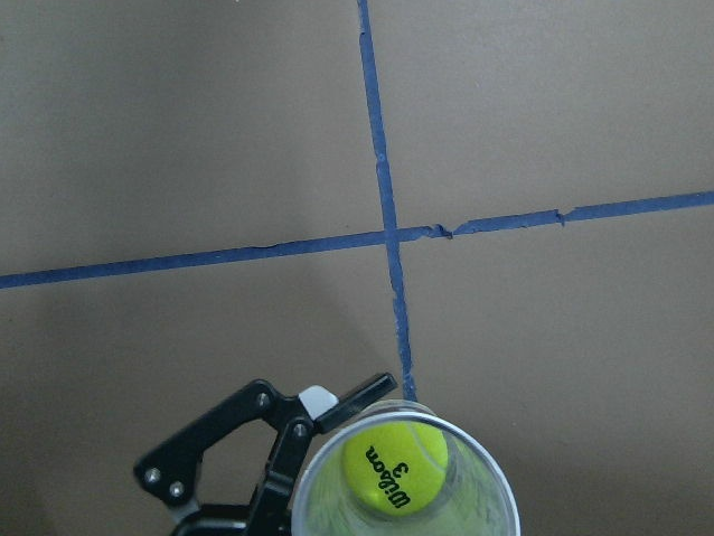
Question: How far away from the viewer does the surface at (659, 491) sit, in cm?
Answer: Its depth is about 36.9 cm.

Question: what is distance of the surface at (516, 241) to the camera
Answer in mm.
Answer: Depth: 387 mm.

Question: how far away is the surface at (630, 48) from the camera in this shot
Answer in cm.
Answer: Roughly 38.9 cm.

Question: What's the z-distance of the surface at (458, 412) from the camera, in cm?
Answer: It's roughly 38.2 cm from the lens.

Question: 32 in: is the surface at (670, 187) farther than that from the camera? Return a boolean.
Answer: False

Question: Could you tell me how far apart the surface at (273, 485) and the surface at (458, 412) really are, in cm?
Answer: 21.8 cm or so.

